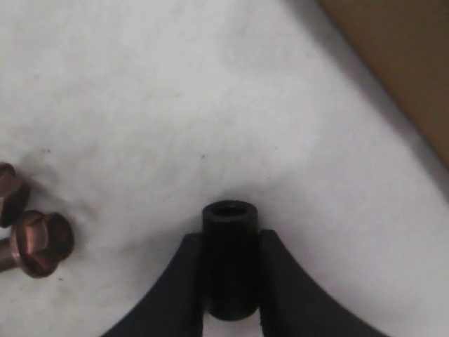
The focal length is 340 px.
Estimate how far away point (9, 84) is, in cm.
10.4
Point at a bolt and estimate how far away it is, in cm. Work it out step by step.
Position in the image: (41, 241)
Opposite edges: (33, 276), (40, 212)
Size in the image = sqrt((40 - 33)^2 + (276 - 212)^2) = 64 px
True size: about 1.9 cm
Distance from the camera = focal length * true size / size in the image = 340 * 1.9 / 64 = 10.1 cm
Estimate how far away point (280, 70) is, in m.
0.113
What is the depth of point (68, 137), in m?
0.109
